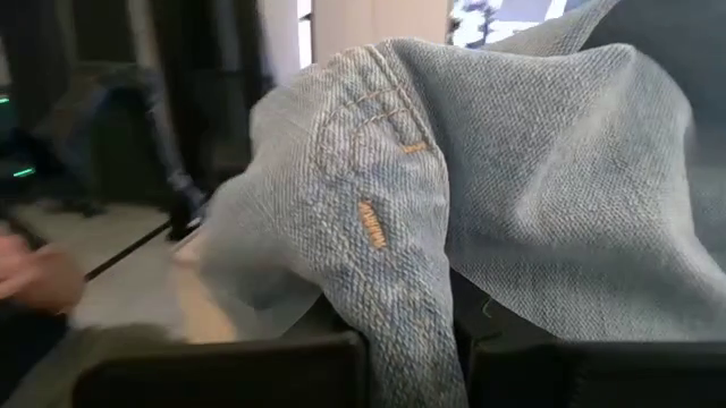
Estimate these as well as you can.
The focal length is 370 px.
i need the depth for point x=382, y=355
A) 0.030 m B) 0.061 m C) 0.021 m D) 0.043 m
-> B) 0.061 m
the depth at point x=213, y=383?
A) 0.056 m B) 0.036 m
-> B) 0.036 m
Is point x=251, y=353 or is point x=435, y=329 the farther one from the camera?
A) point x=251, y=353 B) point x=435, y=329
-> B) point x=435, y=329
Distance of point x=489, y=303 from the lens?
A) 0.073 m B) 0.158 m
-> A) 0.073 m
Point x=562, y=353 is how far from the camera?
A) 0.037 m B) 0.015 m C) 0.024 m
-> A) 0.037 m
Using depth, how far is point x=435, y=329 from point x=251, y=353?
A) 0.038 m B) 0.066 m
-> A) 0.038 m
